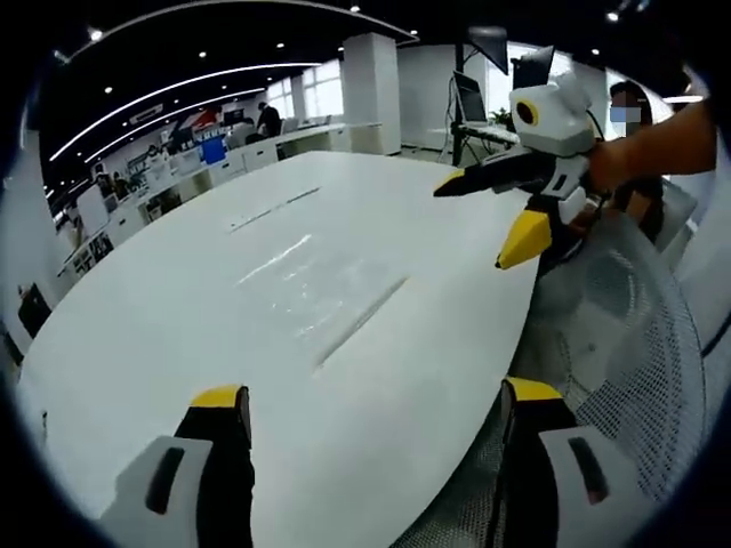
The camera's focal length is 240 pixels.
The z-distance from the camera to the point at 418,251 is 37.9 centimetres.
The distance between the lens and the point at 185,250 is 44.7 centimetres.
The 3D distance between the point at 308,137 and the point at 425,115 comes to 270.2 centimetres.
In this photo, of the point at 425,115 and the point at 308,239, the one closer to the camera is the point at 308,239.
